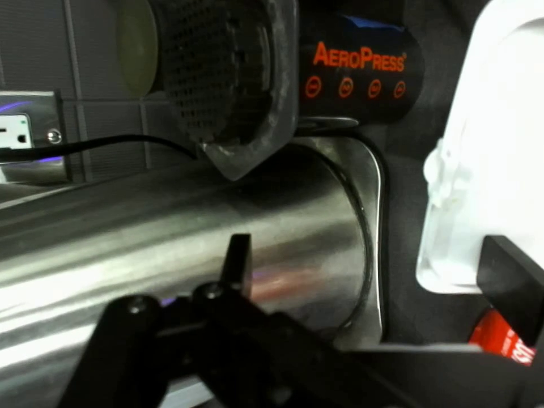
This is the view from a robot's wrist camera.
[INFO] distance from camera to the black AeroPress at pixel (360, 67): 212 millimeters
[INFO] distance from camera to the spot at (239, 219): 242 millimeters
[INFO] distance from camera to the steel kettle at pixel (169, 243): 224 millimeters
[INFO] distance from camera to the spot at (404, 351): 93 millimeters
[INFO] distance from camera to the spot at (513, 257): 134 millimeters
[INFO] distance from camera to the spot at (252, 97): 175 millimeters
